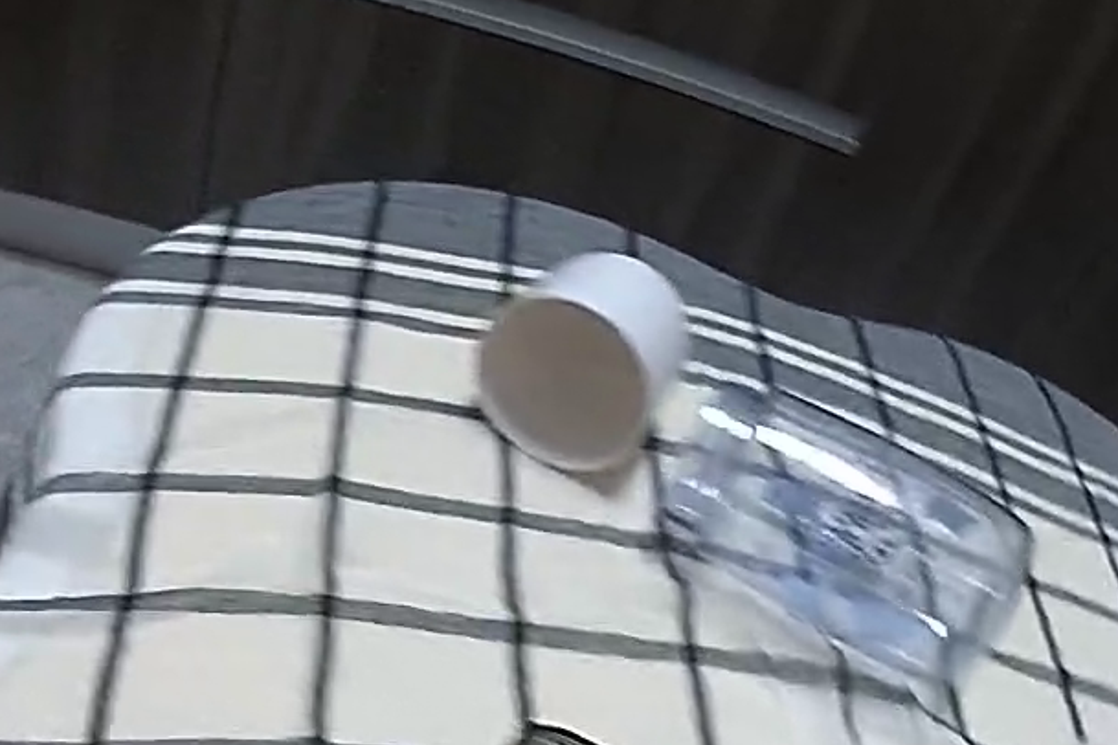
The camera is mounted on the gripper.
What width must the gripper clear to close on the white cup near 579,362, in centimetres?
about 6.5 cm

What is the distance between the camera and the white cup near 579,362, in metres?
about 0.393 m

